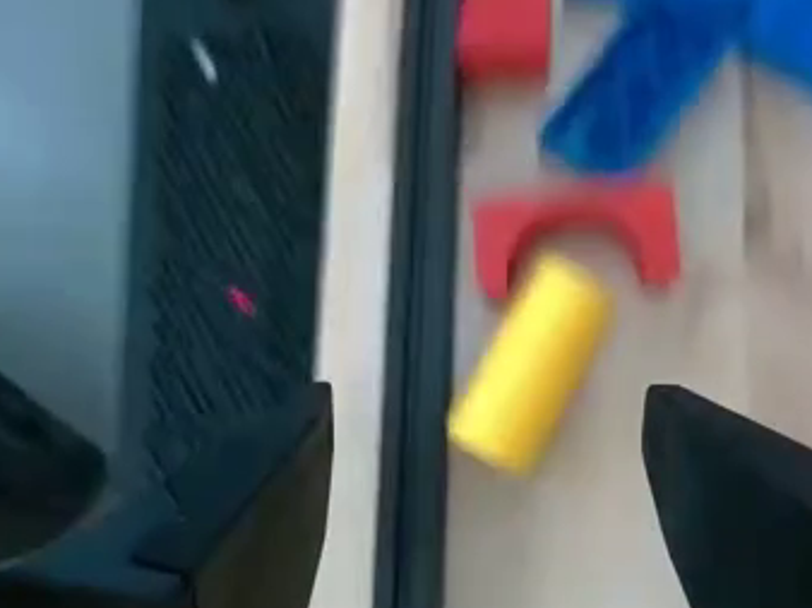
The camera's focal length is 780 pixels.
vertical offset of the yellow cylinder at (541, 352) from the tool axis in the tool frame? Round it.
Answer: down by 2 in
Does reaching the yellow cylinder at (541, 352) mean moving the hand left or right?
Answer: right
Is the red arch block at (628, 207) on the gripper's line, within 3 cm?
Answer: no
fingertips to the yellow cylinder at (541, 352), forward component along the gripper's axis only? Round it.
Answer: 4 in
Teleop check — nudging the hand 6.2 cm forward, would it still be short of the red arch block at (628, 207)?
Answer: yes
